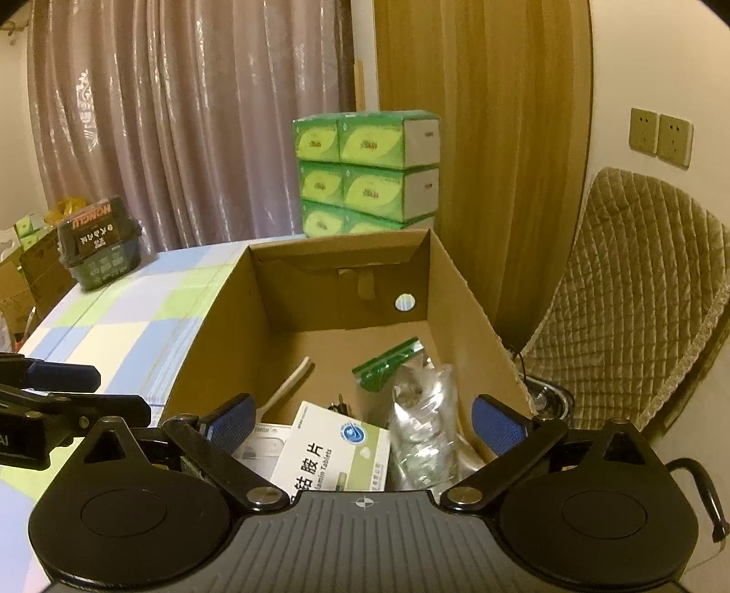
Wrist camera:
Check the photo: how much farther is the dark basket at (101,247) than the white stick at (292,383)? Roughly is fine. Looks like 8 inches.
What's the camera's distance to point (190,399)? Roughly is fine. It's roughly 8 inches from the lens.
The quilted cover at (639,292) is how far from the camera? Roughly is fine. Close to 18 inches.
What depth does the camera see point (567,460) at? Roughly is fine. 3 inches or so.
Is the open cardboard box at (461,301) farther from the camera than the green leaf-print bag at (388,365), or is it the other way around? The green leaf-print bag.
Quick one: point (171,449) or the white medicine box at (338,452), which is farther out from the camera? The white medicine box at (338,452), it's more distant.
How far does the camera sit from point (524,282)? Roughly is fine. 32 inches or so.
